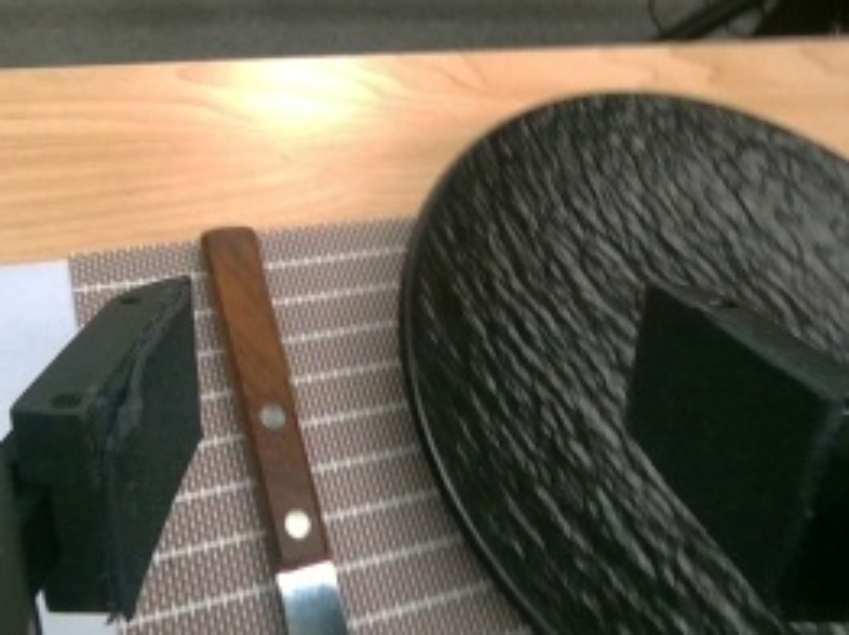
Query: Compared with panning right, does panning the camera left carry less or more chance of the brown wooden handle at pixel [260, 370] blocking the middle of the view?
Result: more
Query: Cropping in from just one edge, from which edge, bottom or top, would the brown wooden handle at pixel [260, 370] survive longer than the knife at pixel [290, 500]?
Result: bottom
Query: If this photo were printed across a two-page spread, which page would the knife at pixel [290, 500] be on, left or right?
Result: left
